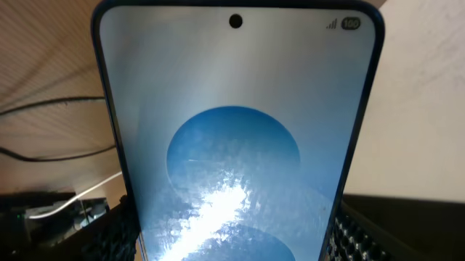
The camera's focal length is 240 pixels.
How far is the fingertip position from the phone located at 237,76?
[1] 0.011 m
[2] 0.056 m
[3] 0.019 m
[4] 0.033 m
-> 2
